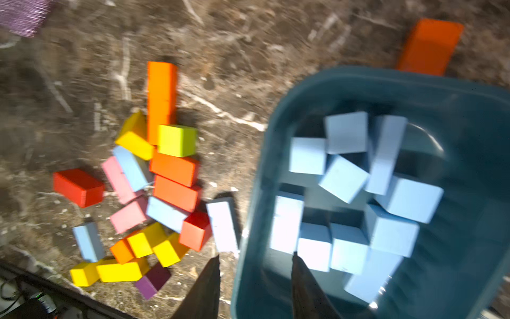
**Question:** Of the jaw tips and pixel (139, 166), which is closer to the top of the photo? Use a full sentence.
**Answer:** Pixel (139, 166) is closer to the top edge than the jaw tips.

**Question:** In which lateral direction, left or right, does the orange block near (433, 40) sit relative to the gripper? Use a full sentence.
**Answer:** Relative to the gripper, the orange block near (433, 40) is on the right.

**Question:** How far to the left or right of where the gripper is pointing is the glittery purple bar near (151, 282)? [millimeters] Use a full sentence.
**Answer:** The left/right gap between the gripper fingers and the glittery purple bar near (151, 282) measures 142 millimeters left.

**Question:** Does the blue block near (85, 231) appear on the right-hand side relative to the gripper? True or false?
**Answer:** false

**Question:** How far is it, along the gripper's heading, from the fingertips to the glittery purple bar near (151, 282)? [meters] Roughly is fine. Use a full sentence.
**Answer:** The remaining forward travel before the fingers are even with the glittery purple bar near (151, 282) is 0.09 meters.

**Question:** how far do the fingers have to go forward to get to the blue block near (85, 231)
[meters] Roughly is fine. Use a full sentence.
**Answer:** Measured along the approach axis, the fingertips are short of the blue block near (85, 231) by 0.14 meters.

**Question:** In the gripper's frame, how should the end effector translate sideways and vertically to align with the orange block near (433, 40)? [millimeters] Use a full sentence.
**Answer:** Aligning the claw with the orange block near (433, 40) in gripper coordinates takes 138 millimeters right and 106 millimeters up.

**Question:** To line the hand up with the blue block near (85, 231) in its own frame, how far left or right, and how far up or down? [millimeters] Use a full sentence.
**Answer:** Aligning the claw with the blue block near (85, 231) in gripper coordinates takes 268 millimeters left and 129 millimeters down.

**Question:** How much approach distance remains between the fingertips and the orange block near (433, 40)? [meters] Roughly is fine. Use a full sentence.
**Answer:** Ignoring sideways offset, the orange block near (433, 40) is ahead of the fingertips along the approach axis by 0.10 meters.

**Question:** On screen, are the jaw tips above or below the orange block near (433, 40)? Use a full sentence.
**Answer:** In the photo, the jaw tips are below the orange block near (433, 40).

